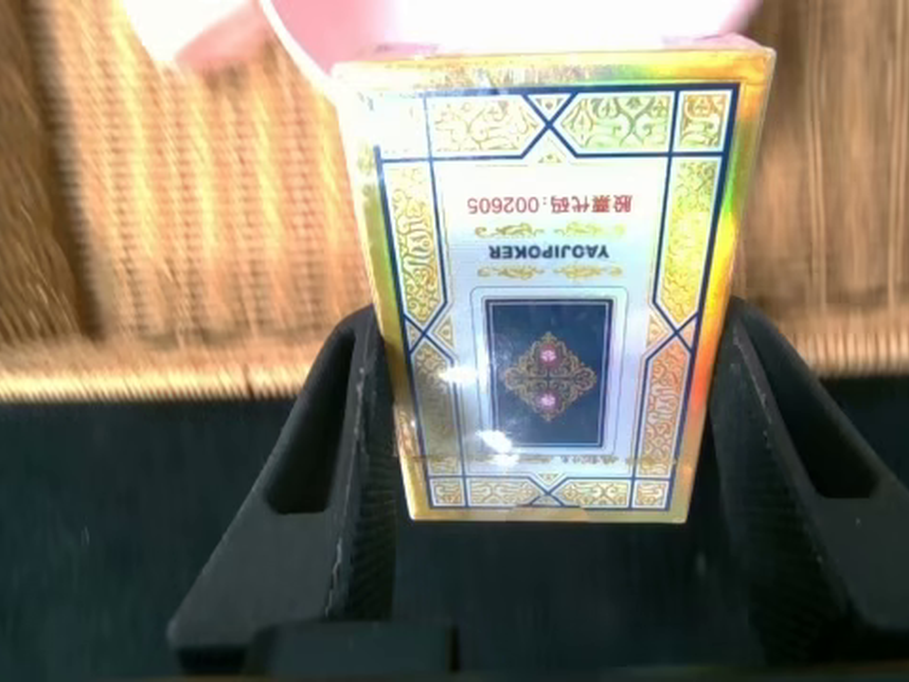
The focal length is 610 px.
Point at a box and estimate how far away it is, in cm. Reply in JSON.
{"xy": [550, 167], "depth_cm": 8.9}
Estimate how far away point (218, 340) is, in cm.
26.8
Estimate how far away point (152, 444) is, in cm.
29.0
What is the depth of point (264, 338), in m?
0.264
